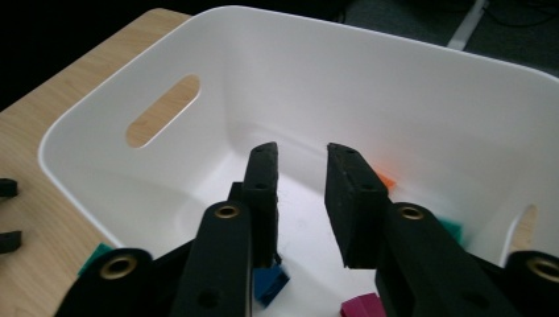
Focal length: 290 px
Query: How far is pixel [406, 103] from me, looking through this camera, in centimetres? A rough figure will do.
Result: About 20 centimetres from the camera.
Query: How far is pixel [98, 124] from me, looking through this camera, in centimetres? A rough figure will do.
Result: About 20 centimetres from the camera.
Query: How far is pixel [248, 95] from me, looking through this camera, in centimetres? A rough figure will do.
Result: About 30 centimetres from the camera.
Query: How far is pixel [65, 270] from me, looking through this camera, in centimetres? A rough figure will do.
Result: About 28 centimetres from the camera.
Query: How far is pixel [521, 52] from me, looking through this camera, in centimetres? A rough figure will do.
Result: About 126 centimetres from the camera.
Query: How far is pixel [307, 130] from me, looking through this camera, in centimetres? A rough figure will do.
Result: About 29 centimetres from the camera.
